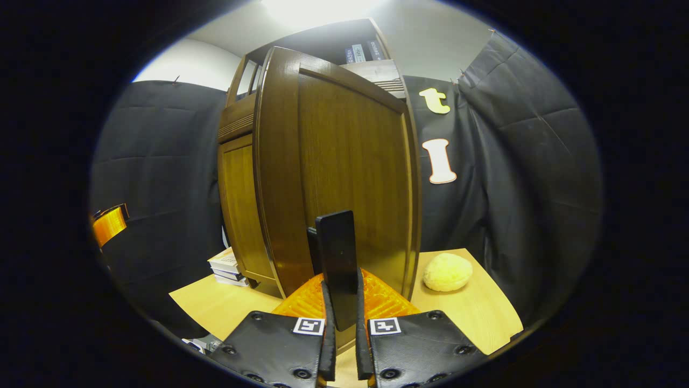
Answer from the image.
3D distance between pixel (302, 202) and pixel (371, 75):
356 mm.
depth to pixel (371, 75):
290 mm.
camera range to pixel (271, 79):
102 mm.
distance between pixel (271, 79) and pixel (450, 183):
1072 mm.
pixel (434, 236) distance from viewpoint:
967 mm.
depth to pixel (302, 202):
144 mm.
